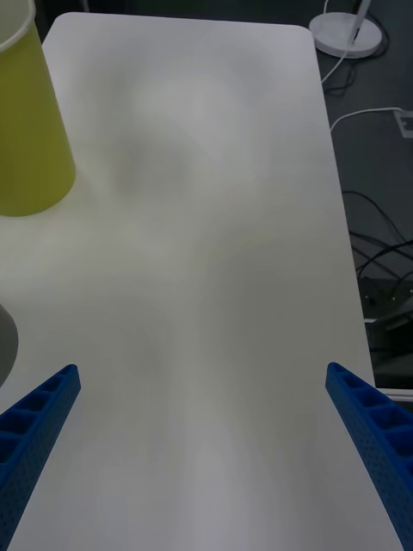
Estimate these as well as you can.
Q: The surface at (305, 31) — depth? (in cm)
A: 78.1 centimeters
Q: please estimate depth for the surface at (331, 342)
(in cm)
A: 42.6 centimeters
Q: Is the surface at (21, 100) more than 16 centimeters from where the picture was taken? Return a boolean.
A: true
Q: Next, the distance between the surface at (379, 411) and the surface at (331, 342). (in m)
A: 0.316 meters
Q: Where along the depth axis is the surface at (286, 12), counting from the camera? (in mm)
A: 2217 millimeters
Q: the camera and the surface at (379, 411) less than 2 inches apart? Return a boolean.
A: false
